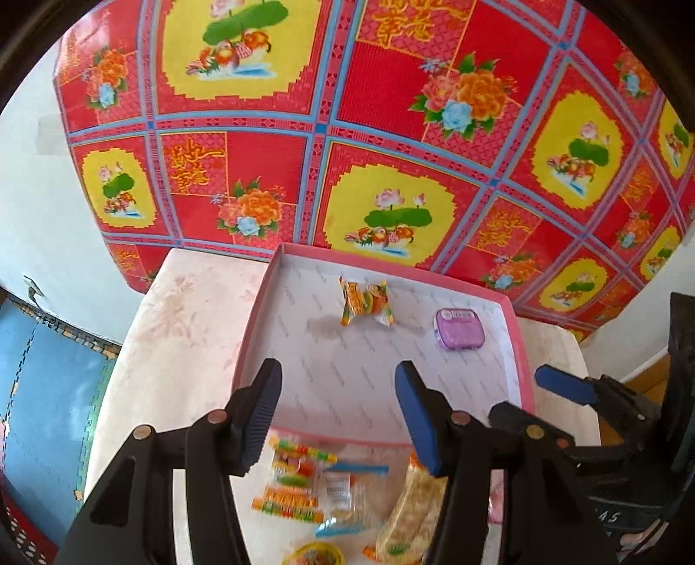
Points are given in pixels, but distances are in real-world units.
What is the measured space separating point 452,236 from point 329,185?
0.12 m

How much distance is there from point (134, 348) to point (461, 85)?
1.105 feet

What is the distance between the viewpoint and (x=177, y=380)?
18.7 centimetres

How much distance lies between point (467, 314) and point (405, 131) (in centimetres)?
19.9

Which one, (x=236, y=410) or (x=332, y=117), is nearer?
(x=236, y=410)

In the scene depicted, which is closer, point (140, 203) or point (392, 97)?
point (392, 97)

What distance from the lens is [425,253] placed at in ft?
0.84

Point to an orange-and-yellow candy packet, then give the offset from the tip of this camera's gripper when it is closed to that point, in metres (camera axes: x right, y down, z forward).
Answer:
(367,302), offset (0.029, -0.029, 0.116)

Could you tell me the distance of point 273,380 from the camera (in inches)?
4.30

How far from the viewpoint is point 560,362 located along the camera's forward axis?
0.906 ft

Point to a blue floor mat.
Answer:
[48,383]

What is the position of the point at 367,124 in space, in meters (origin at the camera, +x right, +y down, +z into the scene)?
(0.022, -0.122, 0.160)

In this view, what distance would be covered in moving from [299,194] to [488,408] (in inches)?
10.92

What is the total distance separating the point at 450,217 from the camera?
0.713ft

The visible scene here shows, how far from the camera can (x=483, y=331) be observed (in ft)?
0.85

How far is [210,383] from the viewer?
0.637 feet

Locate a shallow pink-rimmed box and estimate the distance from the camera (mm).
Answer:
(254,322), 214 mm

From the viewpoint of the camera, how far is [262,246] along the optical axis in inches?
10.49

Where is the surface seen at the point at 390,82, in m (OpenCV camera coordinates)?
(0.036, -0.142, 0.132)

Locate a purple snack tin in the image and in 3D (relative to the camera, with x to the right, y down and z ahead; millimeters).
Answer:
(459, 329), at (128, 35, 253)

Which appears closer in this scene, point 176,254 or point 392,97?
point 392,97
